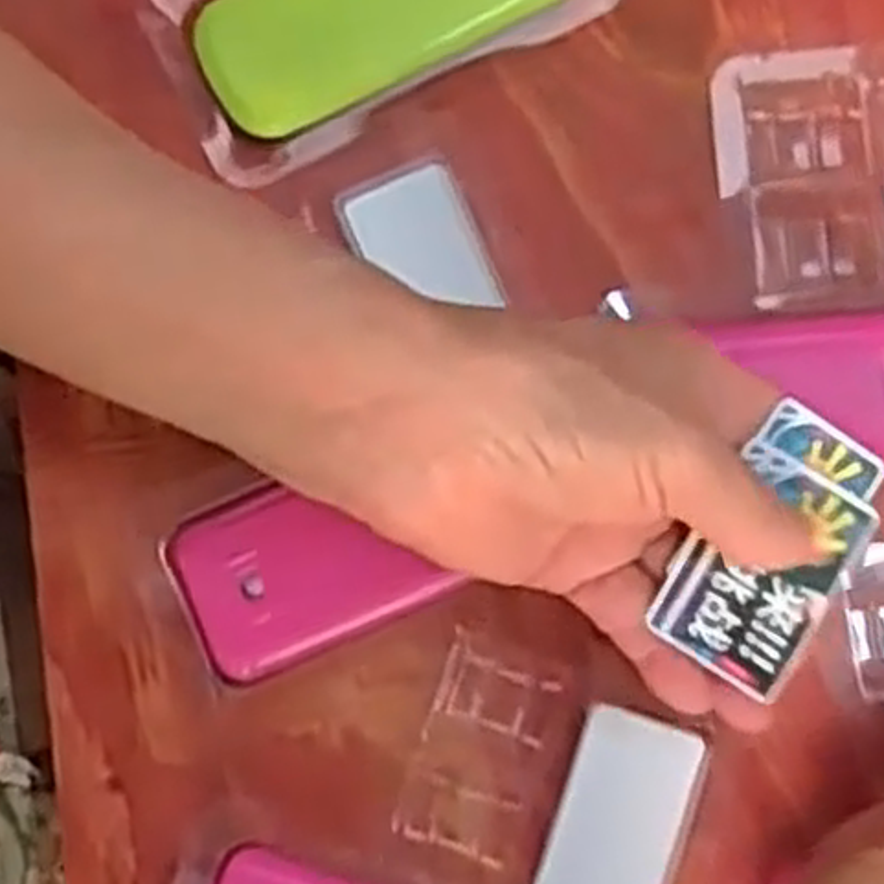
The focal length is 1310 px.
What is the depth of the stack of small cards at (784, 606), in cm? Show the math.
Edge pixels: (844, 431), (701, 670)
Actual span ≈ 6.6 cm
Span in pixels = √((844 - 701)² + (670 - 431)²) = 279 px
Distance from the camera = focal length × actual span / span in pixels = 1310 × 6.6 / 279 = 31.0 cm
